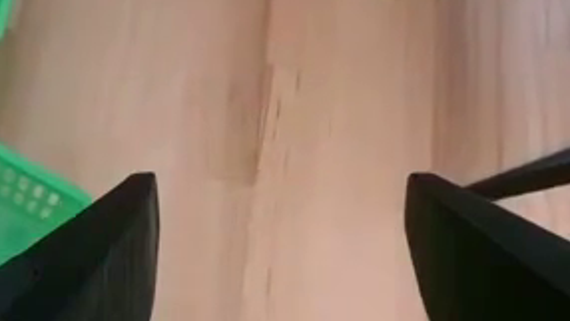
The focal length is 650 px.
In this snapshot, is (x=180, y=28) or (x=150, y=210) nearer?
(x=150, y=210)

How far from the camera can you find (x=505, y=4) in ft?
1.48

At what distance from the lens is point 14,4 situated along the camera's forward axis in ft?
1.06

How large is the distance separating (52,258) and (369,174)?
1.043 ft

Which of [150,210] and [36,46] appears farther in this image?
[36,46]

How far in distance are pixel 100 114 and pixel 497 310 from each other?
0.907 feet

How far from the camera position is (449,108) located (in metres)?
0.41

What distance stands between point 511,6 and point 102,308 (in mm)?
438

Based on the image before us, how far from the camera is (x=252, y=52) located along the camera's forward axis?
0.37 meters

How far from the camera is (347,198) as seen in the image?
373mm

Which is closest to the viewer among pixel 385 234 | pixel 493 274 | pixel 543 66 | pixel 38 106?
pixel 493 274

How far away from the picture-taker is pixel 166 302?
32.2 cm

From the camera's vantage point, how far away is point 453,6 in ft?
1.42

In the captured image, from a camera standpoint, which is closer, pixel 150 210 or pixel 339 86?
pixel 150 210

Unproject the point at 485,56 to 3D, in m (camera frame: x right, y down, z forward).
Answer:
(0.132, -0.070, 0.435)

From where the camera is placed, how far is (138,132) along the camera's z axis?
1.094 ft

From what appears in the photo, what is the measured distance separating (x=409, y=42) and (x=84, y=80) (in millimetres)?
205

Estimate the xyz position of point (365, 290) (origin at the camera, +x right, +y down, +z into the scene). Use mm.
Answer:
(43, 69, 366)

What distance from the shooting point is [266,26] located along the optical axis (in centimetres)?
37.6

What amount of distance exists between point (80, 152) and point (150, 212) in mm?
243

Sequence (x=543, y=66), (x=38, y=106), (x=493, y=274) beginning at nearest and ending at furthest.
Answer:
1. (x=493, y=274)
2. (x=38, y=106)
3. (x=543, y=66)

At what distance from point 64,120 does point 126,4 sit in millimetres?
74

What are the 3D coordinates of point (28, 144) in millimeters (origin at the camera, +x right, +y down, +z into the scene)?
(-127, -8, 311)
